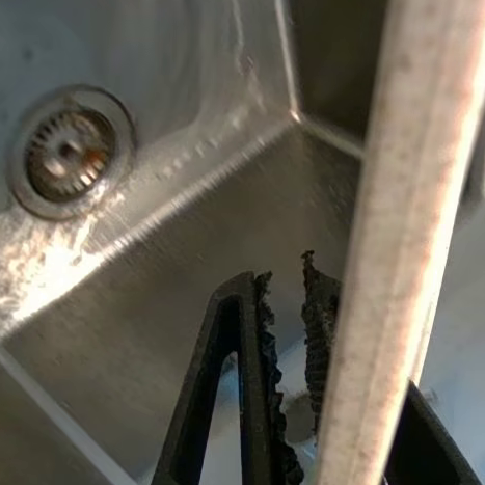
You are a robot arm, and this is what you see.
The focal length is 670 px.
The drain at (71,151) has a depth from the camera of 54.9 cm.
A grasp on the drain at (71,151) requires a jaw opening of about 11.5 cm.
